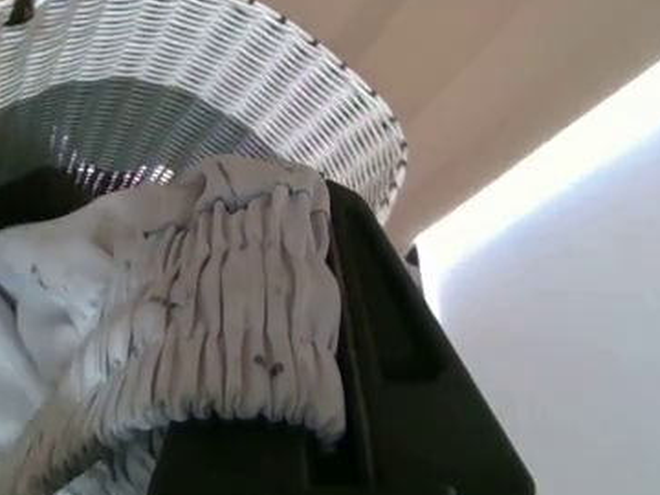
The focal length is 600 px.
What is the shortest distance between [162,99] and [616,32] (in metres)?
0.570

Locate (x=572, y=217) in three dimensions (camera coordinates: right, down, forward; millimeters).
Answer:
(303, -39, 790)

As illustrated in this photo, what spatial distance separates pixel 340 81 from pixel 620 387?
17.79 inches

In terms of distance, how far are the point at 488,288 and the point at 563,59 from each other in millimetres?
324

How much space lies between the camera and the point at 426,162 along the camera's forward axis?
963 mm

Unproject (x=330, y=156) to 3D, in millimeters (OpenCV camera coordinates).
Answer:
(-1, -100, 653)

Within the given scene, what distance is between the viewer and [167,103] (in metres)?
0.647

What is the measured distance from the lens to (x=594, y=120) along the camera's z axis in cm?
80.5

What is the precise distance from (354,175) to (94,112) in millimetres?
286

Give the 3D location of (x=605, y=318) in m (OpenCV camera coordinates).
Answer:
(0.313, 0.080, 0.726)

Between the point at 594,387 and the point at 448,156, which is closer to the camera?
the point at 594,387

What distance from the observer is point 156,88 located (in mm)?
625

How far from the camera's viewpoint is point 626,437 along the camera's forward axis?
67.7 centimetres

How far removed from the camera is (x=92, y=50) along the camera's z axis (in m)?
0.522

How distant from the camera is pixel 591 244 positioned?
760 mm

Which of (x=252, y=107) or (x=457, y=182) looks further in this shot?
(x=457, y=182)

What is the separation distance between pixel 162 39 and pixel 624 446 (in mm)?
643

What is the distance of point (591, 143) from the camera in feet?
2.630

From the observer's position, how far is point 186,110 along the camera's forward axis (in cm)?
66.0

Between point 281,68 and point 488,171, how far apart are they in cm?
44.7
